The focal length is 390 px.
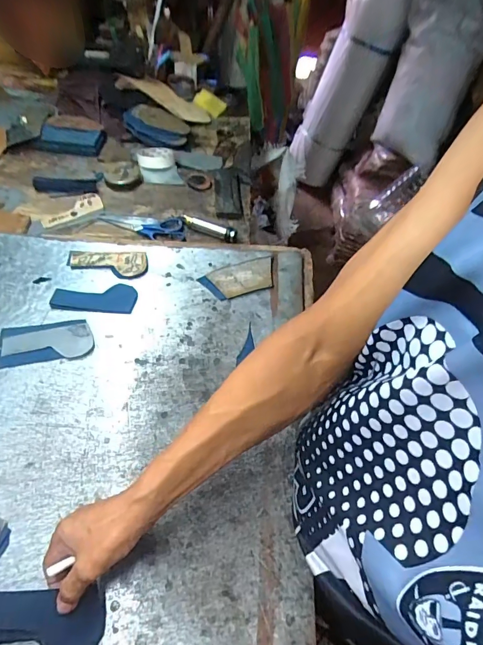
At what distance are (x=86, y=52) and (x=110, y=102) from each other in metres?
0.119

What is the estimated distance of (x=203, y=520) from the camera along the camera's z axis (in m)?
0.463

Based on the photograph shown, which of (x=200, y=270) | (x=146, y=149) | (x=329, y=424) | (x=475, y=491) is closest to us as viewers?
(x=475, y=491)

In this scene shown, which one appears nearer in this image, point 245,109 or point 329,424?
point 329,424

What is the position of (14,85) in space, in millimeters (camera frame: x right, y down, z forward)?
(-594, -620, 1015)

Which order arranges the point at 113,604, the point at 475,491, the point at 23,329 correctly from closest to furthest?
the point at 475,491 < the point at 113,604 < the point at 23,329

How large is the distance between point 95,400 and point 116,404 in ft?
0.096

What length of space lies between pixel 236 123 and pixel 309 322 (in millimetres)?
886

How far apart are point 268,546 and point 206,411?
0.646 ft

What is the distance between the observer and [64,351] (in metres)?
0.575

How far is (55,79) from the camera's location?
3.341 ft

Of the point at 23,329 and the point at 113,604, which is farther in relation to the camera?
the point at 23,329

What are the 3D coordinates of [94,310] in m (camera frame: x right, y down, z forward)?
(-0.236, -0.019, 0.621)

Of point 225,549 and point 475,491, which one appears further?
point 225,549

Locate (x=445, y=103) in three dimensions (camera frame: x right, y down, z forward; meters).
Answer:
(0.885, -0.945, 1.677)

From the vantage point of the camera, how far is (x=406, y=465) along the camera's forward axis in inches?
11.21

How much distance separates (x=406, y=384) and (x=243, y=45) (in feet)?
3.904

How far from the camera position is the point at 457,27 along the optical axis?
1.496 m

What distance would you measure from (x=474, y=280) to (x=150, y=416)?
0.429m

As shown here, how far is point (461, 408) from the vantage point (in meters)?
0.241

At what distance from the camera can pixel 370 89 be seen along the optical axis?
1.887 meters

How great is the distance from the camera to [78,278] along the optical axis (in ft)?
2.164

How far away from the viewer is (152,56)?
111.4cm
